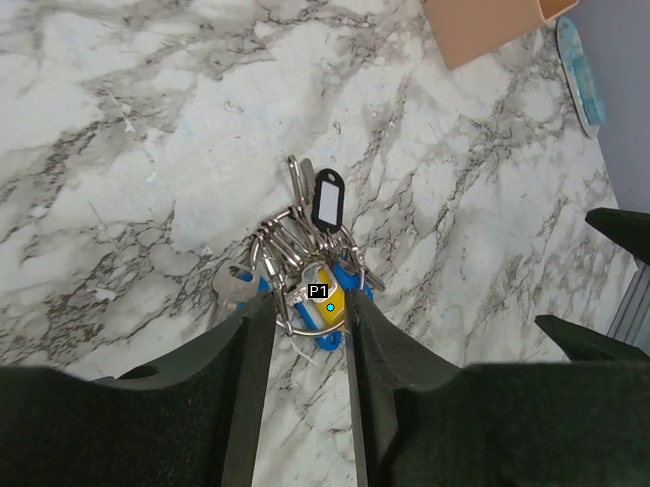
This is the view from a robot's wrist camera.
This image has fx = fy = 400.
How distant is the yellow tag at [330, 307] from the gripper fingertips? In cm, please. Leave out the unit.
11.4

